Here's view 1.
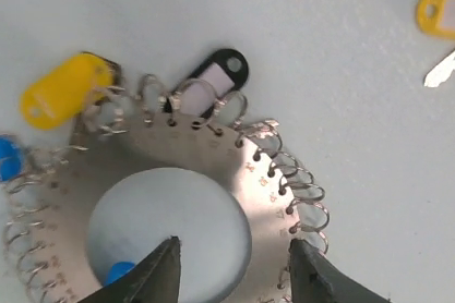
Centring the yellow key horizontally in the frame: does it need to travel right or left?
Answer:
right
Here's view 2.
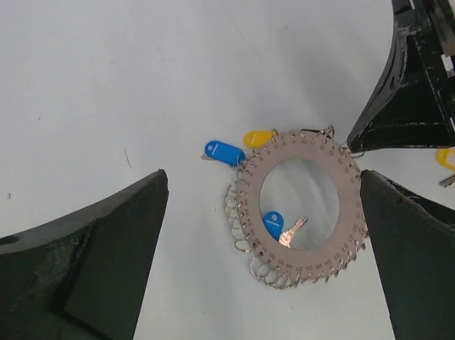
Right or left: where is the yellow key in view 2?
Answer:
right
